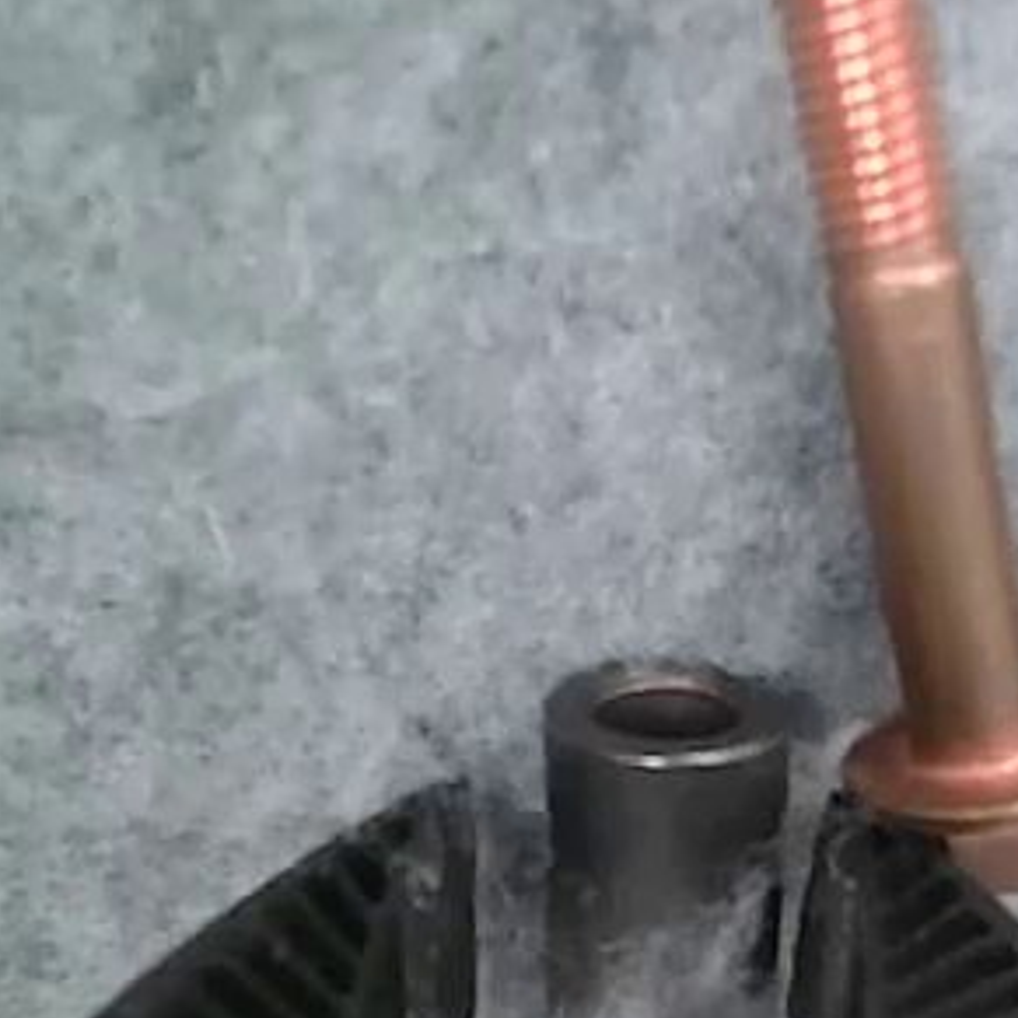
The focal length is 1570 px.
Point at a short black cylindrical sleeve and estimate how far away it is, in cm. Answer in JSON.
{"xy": [666, 883], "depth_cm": 11.2}
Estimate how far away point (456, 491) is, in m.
0.12
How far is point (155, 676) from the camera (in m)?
0.12
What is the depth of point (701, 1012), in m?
0.12
